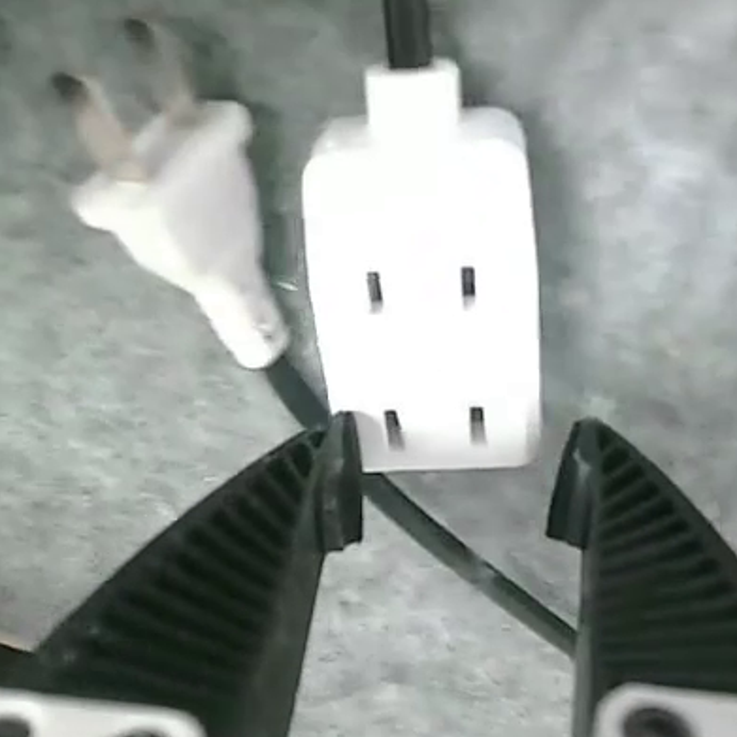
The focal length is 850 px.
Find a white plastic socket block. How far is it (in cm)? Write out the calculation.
Pixel: (421, 225)
Opposite edges: (308, 276), (535, 260)
Size in the image = √((535 - 308)² + (276 - 260)²) = 228 px
Actual size ≈ 2.9 cm
Distance from the camera = focal length × actual size / size in the image = 850 × 2.9 / 228 = 10.8 cm
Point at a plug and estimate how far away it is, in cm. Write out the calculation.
Pixel: (168, 187)
Opposite edges: (130, 253), (252, 127)
Size in the image = √((252 - 130)² + (253 - 127)²) = 175 px
Actual size ≈ 2.4 cm
Distance from the camera = focal length × actual size / size in the image = 850 × 2.4 / 175 = 11.7 cm
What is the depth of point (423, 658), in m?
0.175
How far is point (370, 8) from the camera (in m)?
0.110
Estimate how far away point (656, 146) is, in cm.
11.7
